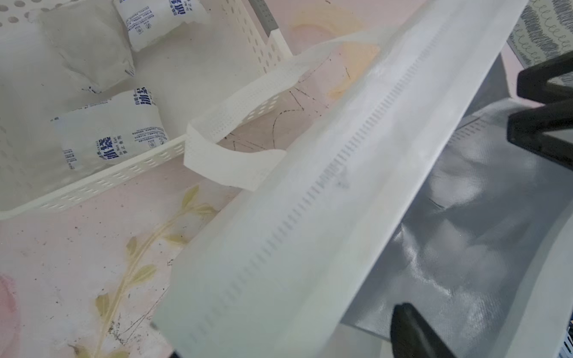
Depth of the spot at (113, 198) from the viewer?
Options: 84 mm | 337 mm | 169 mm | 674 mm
337 mm
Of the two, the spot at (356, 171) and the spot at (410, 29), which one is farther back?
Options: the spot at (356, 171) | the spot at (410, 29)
the spot at (410, 29)
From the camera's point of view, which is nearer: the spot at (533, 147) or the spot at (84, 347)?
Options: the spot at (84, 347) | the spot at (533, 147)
the spot at (533, 147)
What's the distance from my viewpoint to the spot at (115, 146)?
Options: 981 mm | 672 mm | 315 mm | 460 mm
315 mm
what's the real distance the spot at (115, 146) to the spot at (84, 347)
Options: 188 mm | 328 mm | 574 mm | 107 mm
188 mm
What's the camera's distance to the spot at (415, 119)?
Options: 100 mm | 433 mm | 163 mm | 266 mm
100 mm
